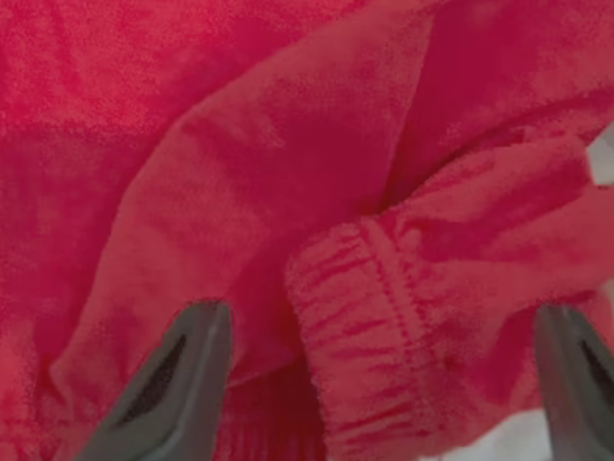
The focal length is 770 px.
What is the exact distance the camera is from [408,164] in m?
0.139

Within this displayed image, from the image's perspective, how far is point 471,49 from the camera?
0.455 feet

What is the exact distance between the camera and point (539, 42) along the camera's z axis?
0.475 ft

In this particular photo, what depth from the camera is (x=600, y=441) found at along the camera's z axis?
0.081m

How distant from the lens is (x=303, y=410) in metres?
0.132
